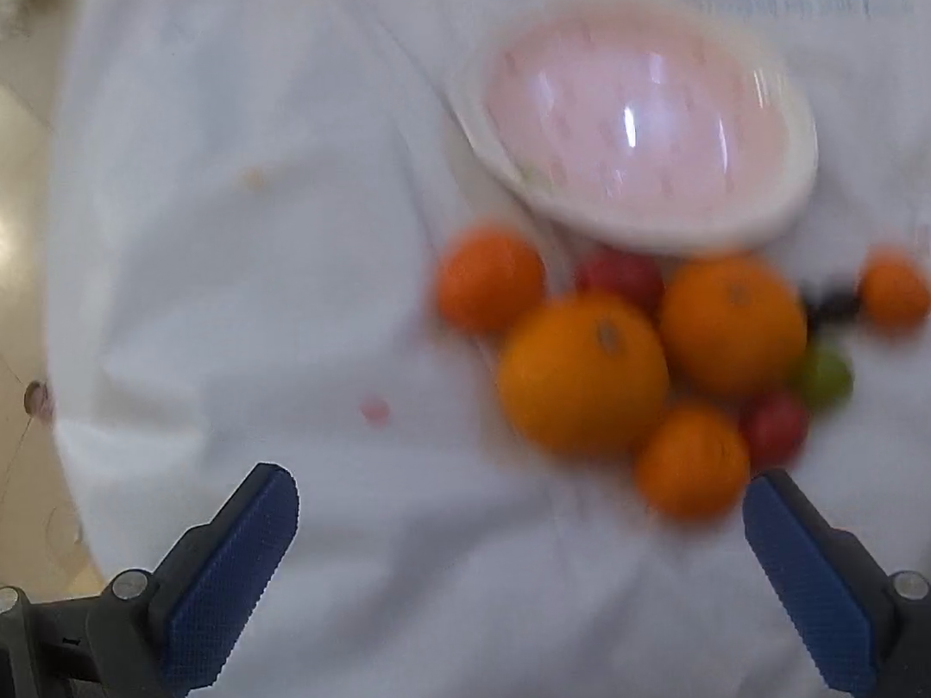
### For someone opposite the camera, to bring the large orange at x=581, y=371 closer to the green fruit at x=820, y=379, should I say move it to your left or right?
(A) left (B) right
(A) left

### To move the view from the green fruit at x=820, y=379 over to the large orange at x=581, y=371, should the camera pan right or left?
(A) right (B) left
(B) left

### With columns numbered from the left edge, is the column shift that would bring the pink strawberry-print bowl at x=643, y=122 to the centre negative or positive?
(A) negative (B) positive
(A) negative

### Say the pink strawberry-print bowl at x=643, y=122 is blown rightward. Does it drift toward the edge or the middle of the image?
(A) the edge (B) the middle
(A) the edge

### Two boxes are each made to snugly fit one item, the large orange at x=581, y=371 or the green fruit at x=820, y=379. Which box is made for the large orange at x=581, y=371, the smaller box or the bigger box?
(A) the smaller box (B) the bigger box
(B) the bigger box

